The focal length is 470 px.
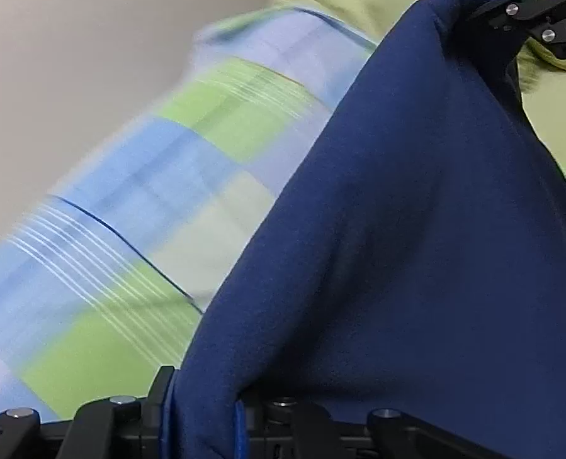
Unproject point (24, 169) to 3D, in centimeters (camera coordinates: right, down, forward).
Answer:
(-38.7, -9.9, 63.5)

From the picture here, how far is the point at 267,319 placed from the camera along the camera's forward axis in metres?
0.12

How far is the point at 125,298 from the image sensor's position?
0.41 meters

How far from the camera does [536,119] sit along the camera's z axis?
2.965 feet

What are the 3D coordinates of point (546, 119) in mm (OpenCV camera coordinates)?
(571, -242, 877)

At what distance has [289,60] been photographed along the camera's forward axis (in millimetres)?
628

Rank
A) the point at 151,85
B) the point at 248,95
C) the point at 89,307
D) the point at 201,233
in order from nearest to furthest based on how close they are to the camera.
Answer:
the point at 89,307 < the point at 201,233 < the point at 248,95 < the point at 151,85

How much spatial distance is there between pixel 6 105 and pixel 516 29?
0.70 m

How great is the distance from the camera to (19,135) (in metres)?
0.64

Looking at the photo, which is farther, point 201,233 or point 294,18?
point 294,18

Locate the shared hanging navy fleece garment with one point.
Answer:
(423, 237)

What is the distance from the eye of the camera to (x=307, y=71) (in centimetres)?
62.7

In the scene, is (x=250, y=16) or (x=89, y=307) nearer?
(x=89, y=307)

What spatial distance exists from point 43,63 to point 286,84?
411mm

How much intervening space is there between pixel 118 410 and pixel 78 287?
338 millimetres

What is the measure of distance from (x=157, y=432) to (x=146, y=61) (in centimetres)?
82.7

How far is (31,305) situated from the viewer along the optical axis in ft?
1.22

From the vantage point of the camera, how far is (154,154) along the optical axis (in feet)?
1.65
